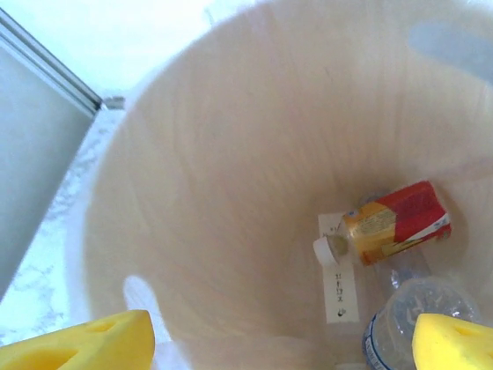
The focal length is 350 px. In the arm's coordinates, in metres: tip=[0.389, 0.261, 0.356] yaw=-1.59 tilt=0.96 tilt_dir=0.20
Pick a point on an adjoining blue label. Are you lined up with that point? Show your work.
Adjoining blue label: at (378, 367)
Where the gripper would land if lowered straight down: (368, 368)
Error right in the image: about 0.011 m
Error up in the image: about -0.001 m
Image right, in the arm's axes = (cos(yaw), sin(yaw)) = (cos(-1.59), sin(-1.59)) = (-0.019, -1.000)
Image up, in the arm's axes = (-sin(yaw), cos(yaw)) = (1.000, -0.019)
Move = error right * image right + error up * image up = 0.011 * (-0.019, -1.000) + (-0.001) * (1.000, -0.019) = (-0.001, -0.011) m
Target = tip + move = (0.389, 0.261) + (-0.001, -0.011) = (0.388, 0.250) m
Length of the move = sqrt((-0.001)^2 + (-0.011)^2) = 0.011 m
Lined up (within 0.02 m)? 0.011 < 0.02, so yes
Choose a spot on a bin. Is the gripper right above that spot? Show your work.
Bin: at (335, 92)
Where the gripper would land if lowered straight down: (368, 368)
Error right in the image: about 0.007 m (measured parallel to the ground, though from here the point appears left of the landing spot)
Error up in the image: about 0.203 m
Image right, in the arm's axes = (cos(yaw), sin(yaw)) = (cos(-1.59), sin(-1.59)) = (-0.019, -1.000)
Image up, in the arm's axes = (-sin(yaw), cos(yaw)) = (1.000, -0.019)
Move = error right * image right + error up * image up = 0.007 * (-0.019, -1.000) + 0.203 * (1.000, -0.019) = (0.203, -0.011) m
Target = tip + move = (0.389, 0.261) + (0.203, -0.011) = (0.592, 0.250) m
Length of the move = sqrt(0.203^2 + (-0.011)^2) = 0.203 m
Lined up (within 0.02 m)? 0.203 >= 0.02, so no
